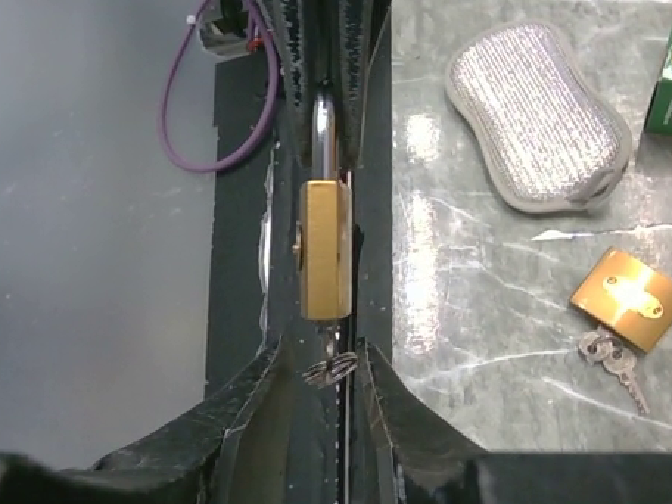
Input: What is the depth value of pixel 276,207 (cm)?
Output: Approx. 48 centimeters
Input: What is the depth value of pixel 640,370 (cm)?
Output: Approx. 36 centimeters
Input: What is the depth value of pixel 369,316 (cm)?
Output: Approx. 44 centimeters
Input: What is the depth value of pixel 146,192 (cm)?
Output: Approx. 54 centimeters
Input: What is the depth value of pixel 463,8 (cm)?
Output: Approx. 48 centimeters
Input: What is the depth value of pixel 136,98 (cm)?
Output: Approx. 58 centimeters
